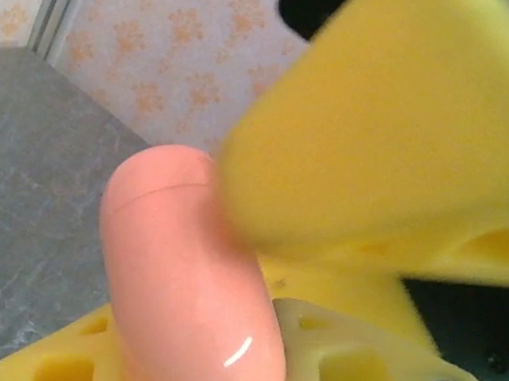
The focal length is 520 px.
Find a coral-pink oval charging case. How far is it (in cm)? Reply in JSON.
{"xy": [185, 305], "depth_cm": 5.9}
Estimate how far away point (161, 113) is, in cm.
77.0
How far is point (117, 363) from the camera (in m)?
0.067
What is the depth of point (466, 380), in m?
0.062
